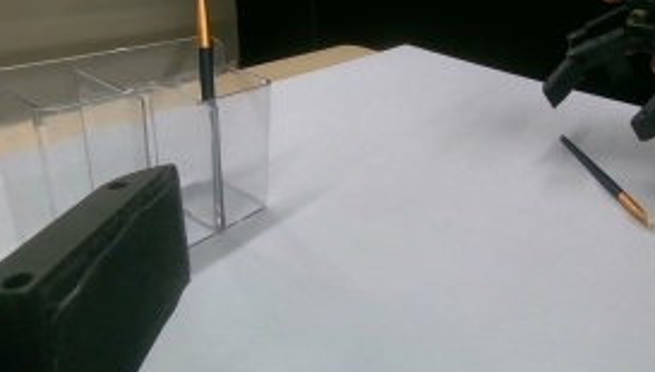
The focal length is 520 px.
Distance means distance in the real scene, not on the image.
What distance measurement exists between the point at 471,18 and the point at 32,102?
4.171 ft

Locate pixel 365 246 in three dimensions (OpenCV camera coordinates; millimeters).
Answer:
(24, 36, 316)

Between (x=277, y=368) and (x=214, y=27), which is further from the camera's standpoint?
(x=214, y=27)

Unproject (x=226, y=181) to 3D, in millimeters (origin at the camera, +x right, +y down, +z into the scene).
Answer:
(-57, -3, 304)

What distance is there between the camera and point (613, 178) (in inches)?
16.00

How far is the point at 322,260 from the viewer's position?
30.2 centimetres

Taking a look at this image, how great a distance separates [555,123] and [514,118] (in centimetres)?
4.2

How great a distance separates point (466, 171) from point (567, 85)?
123 millimetres

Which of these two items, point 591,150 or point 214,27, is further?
point 214,27

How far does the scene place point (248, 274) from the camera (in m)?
0.288

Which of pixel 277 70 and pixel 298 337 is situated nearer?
pixel 298 337

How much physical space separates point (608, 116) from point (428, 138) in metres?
0.225

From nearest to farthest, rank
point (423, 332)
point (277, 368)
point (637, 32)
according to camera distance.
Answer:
point (277, 368) → point (423, 332) → point (637, 32)

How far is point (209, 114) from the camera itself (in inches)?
10.86

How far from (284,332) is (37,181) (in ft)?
0.416

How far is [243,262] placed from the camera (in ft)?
0.970

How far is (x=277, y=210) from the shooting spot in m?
0.344

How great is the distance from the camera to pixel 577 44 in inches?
16.89

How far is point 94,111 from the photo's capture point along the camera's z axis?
0.227m

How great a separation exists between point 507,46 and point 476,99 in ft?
2.772

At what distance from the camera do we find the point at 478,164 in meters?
0.417

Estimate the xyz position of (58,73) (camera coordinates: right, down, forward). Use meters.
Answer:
(-0.131, -0.056, 0.265)

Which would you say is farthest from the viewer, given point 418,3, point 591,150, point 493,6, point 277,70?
point 418,3
